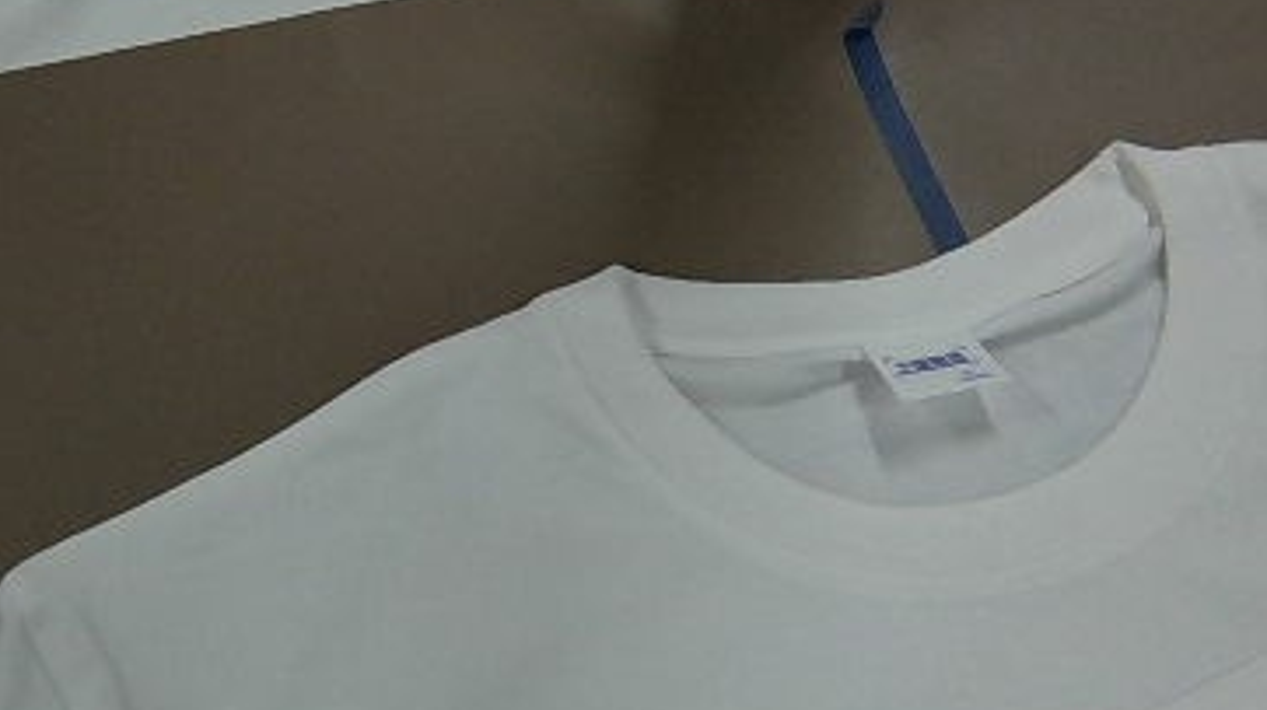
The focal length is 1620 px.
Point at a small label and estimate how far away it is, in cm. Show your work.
Position in the image: (922, 372)
Opposite edges: (882, 377), (997, 364)
Span in pixels = sqrt((997 - 882)**2 + (377 - 364)**2) = 116 px
Actual span ~ 3.1 cm
Distance from the camera = focal length * actual span / span in pixels = 1620 * 3.1 / 116 = 43.3 cm
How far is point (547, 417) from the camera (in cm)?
43.5
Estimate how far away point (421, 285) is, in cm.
46.9
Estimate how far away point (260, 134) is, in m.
0.509
